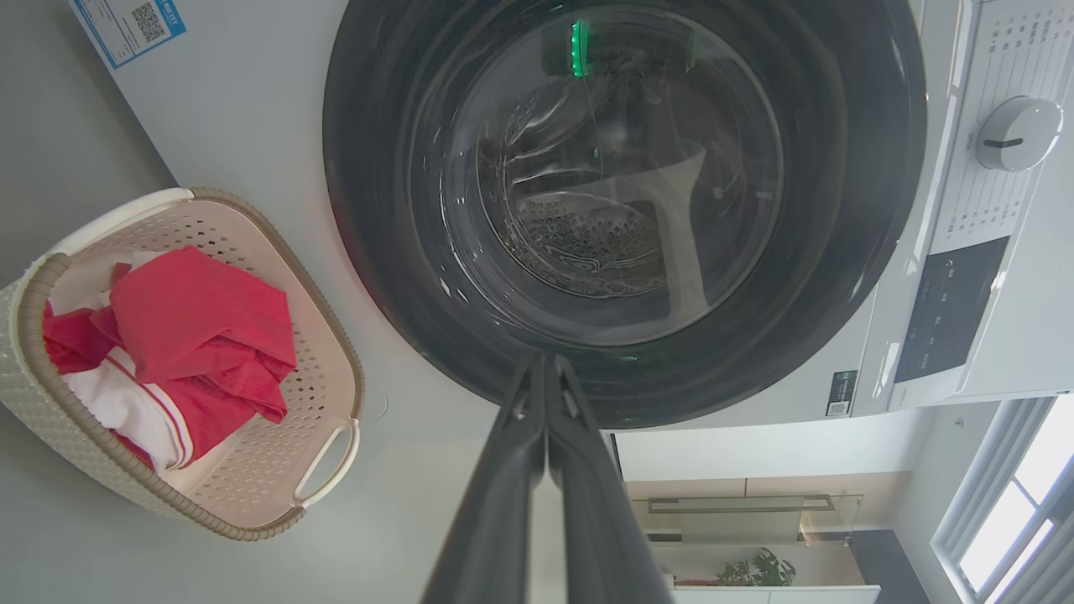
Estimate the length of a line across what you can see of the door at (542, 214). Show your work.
Physical size ≈ 42.2 cm
Endpoints: (336, 214), (907, 214)
Size in the image = 907 - 336 = 571 px
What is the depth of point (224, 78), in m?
0.312
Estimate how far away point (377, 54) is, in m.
0.279
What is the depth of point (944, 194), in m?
0.299
